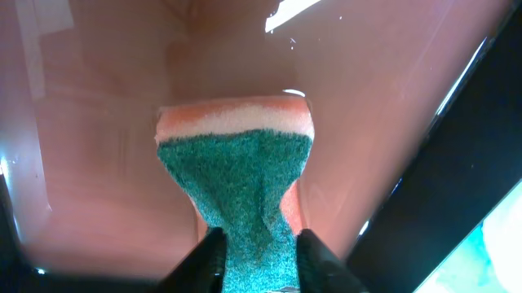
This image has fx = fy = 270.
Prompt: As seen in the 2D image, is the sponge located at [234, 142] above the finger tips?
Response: Yes.

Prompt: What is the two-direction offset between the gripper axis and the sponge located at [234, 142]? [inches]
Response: Left: 0.3 in / up: 1.4 in.

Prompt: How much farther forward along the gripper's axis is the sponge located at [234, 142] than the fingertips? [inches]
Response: Roughly 0.3 in.

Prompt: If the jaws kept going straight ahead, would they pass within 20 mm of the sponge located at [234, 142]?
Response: No.

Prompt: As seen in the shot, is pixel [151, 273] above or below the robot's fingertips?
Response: Below.

